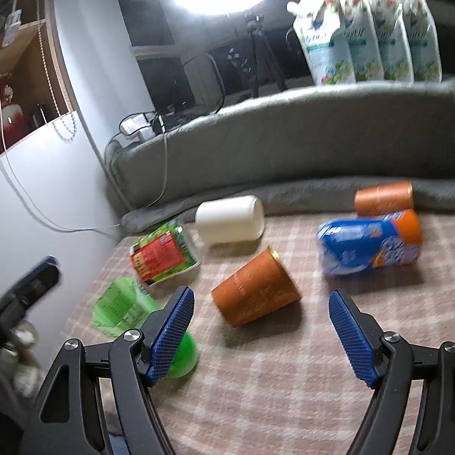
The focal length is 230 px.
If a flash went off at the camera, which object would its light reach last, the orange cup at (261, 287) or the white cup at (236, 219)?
the white cup
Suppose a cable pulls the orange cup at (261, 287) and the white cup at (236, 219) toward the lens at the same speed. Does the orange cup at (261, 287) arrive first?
yes
